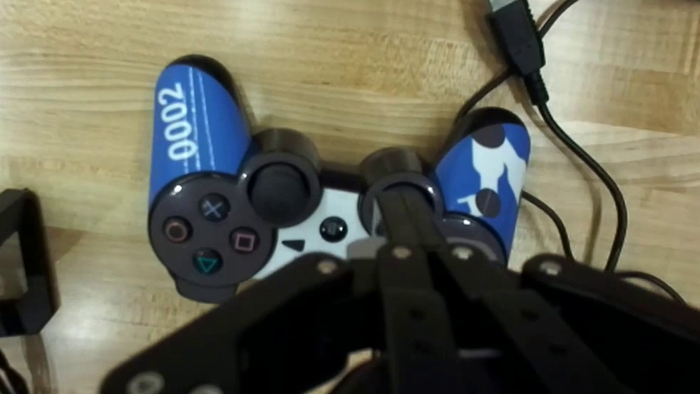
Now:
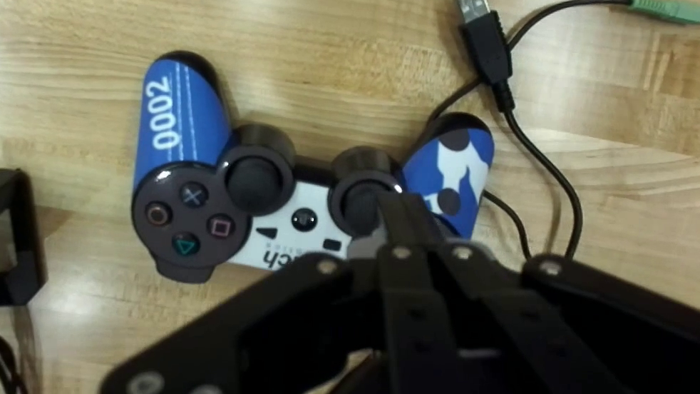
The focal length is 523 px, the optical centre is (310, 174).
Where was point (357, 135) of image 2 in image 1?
[383, 136]
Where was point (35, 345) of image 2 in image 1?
[49, 376]
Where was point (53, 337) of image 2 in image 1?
[68, 367]
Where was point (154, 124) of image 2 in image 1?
[168, 134]
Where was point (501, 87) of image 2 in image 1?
[534, 78]
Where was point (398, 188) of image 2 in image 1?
[431, 191]
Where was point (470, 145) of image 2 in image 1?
[506, 142]
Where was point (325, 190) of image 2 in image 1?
[355, 196]
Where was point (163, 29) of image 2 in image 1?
[173, 33]
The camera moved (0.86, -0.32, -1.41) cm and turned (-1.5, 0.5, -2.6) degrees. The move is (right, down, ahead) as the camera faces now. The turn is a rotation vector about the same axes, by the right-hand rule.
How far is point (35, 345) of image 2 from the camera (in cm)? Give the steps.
In image 1: (49, 376)
Lens distortion: small
Corrected for the turn = (49, 376) rotated by (1.5, -0.5, 2.6) degrees = (37, 349)
Parallax in y = 349 - 345 = 4 px, too small to triangulate
Estimated depth: about 27.2 cm
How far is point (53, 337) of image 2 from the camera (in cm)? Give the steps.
In image 1: (68, 367)
Lens distortion: small
Corrected for the turn = (68, 367) rotated by (1.5, -0.5, 2.6) degrees = (56, 341)
Parallax in y = 341 - 337 = 4 px, too small to triangulate
Estimated depth: about 27.1 cm
